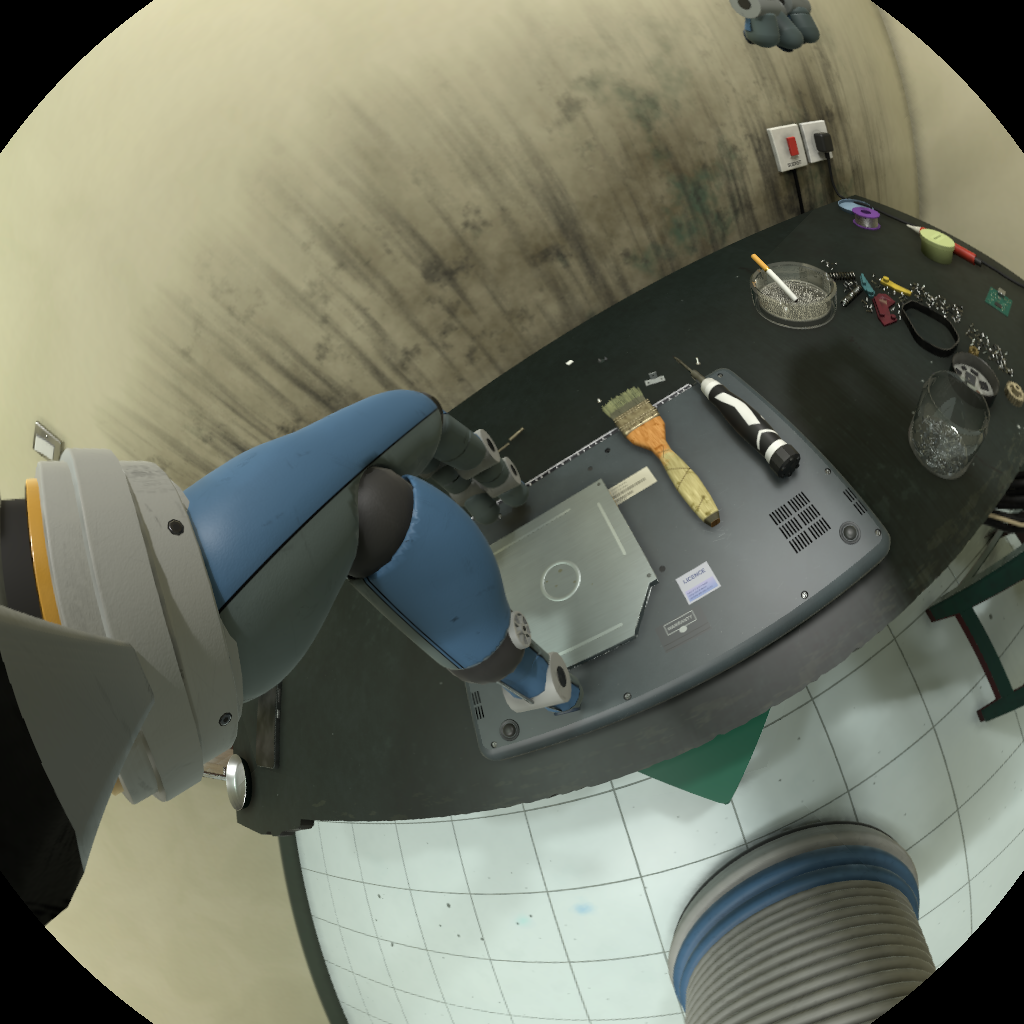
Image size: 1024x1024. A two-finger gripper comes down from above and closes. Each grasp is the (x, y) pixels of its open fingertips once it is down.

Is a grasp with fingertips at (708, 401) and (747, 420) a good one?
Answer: No

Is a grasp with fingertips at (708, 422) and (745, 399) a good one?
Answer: Yes

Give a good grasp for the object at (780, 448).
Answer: [[726, 452], [776, 418]]

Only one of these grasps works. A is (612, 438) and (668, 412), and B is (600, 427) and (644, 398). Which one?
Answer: A

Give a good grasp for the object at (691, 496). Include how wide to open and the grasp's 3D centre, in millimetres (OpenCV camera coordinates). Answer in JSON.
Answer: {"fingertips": [[639, 465], [684, 440]], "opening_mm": 44, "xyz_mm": [123, -49, 290]}

